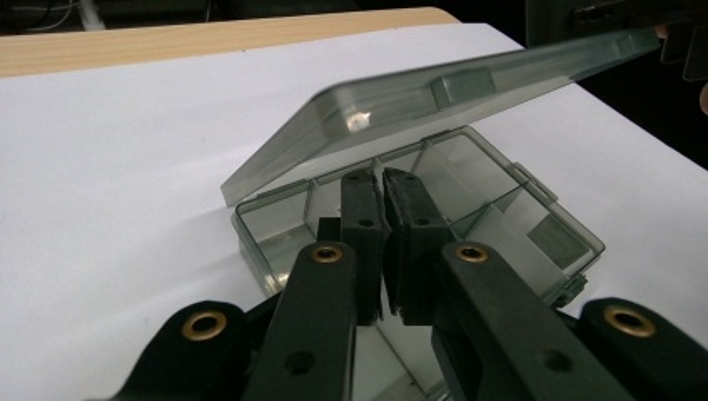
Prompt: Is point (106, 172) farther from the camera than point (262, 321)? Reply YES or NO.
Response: YES

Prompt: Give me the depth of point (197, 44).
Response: 38.6 centimetres

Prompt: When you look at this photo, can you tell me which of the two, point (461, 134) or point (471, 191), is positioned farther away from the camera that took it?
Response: Point (461, 134)

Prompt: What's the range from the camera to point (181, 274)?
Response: 20.3 centimetres

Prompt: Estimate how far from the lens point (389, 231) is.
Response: 9.2 centimetres

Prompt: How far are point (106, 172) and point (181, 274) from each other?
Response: 9.4 centimetres

